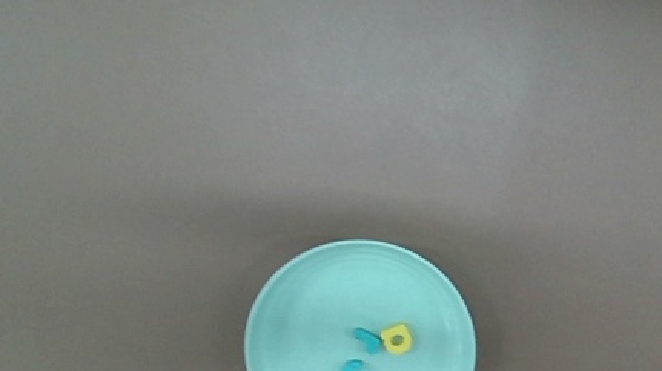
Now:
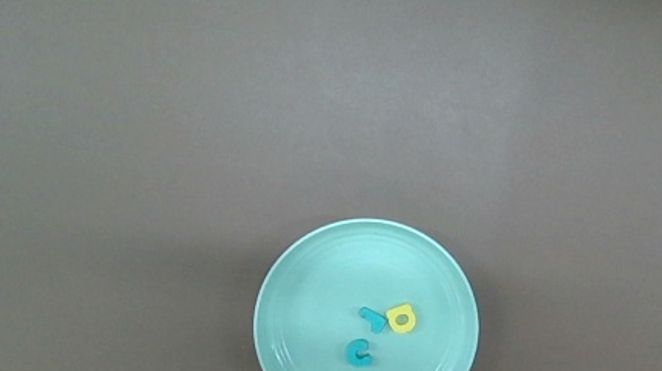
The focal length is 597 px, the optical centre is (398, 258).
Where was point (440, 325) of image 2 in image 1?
[436, 345]
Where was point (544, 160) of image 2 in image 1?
[544, 173]
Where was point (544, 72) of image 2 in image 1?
[544, 81]
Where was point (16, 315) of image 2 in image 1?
[7, 337]
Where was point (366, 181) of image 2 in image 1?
[358, 198]
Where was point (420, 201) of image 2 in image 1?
[414, 218]
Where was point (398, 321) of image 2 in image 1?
[393, 341]
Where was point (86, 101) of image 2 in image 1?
[68, 121]
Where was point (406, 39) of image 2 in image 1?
[397, 48]
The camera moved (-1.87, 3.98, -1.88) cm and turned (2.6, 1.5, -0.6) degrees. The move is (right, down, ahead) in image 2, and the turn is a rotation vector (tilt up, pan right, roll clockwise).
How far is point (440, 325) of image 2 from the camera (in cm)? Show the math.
Same point in image 1: (436, 345)
Lens distortion: small
Without the rotation = (436, 345) rotated by (-2.6, -1.5, 0.6) degrees = (419, 373)
Disparity in y = 373 − 325 = 48 px
Pixels from centre = 373 − 258 = 115 px
Depth = (focal length × move down − pixels from centre × move ahead) ÷ disparity = (597 × 3.98 − 115 × (-1.88)) ÷ 48 = (2376.06 − (-216.2)) ÷ 48 = 2592.26 ÷ 48 = 54.0 cm
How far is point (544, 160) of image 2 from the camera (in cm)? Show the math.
Same point in image 1: (544, 173)
Lens distortion: small
Without the rotation = (544, 173) rotated by (-2.6, -1.5, 0.6) degrees = (528, 202)
Disparity in y = 202 − 160 = 42 px
Pixels from centre = 202 − 258 = -56 px
Depth = (focal length × move down − pixels from centre × move ahead) ÷ disparity = (597 × 3.98 − (-56) × (-1.88)) ÷ 42 = (2376.06 − 105.28) ÷ 42 = 2270.78 ÷ 42 = 54.1 cm
